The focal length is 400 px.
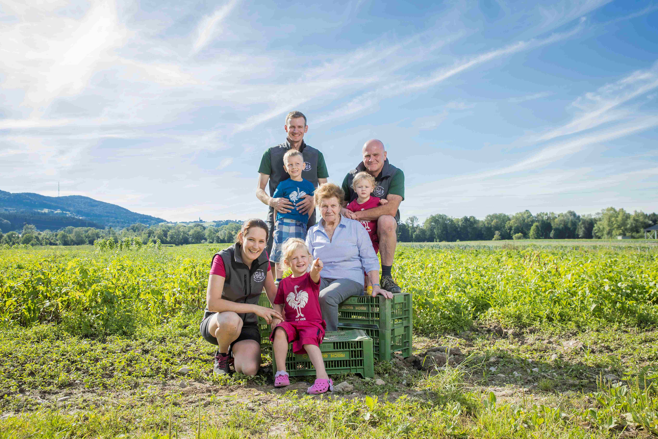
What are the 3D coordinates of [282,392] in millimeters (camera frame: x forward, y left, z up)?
(3193, 370, -1385)

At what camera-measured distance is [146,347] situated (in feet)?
15.2

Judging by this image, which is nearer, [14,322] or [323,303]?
[323,303]

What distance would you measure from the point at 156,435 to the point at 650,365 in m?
4.36

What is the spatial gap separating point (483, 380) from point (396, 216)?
2.06 m

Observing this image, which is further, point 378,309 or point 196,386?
point 378,309

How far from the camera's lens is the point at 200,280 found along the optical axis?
723cm

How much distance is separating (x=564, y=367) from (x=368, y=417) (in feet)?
8.18

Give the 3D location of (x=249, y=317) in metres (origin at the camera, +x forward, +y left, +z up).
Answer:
(3.90, 0.78, -0.96)

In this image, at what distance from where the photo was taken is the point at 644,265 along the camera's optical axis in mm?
8375

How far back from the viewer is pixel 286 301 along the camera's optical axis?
145 inches

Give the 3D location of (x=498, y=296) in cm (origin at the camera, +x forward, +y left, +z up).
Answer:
(629, -267, -121)

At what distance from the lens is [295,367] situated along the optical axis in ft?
11.7

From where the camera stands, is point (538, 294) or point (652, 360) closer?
point (652, 360)

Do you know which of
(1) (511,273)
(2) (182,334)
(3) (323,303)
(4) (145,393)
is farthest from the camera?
(1) (511,273)

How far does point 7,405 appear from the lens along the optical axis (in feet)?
9.74

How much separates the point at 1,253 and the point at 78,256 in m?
8.67

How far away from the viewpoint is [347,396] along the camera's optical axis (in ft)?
9.95

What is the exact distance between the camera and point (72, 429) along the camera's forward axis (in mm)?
2369

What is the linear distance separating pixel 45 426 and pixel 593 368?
4.49m

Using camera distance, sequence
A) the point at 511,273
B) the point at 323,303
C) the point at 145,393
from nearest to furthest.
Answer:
the point at 145,393
the point at 323,303
the point at 511,273

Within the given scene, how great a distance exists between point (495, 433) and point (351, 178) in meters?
3.28

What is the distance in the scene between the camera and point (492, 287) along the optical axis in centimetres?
691
